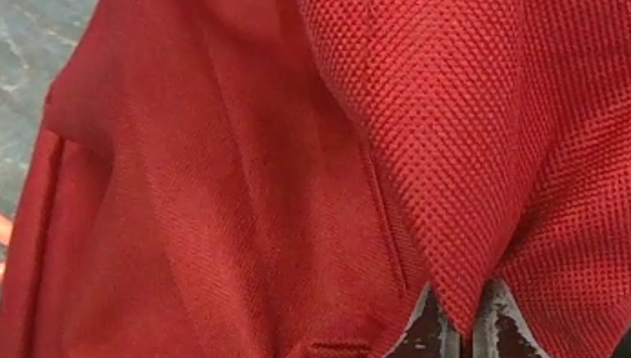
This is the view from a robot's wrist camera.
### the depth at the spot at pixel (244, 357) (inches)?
Approx. 8.8 inches

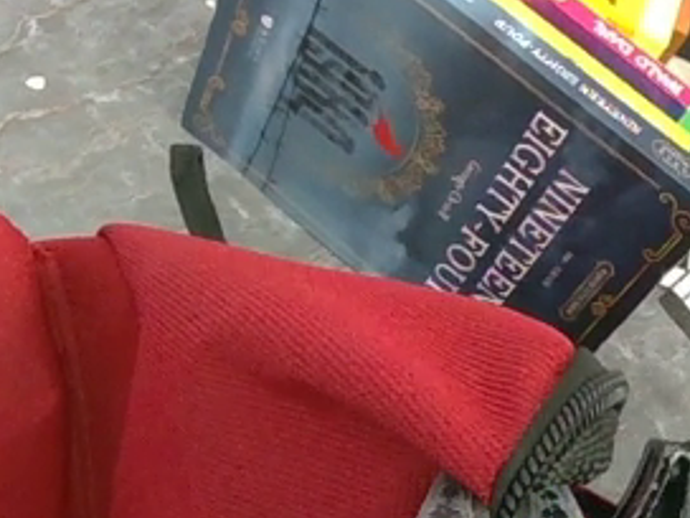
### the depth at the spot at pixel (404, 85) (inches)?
Approx. 17.1 inches

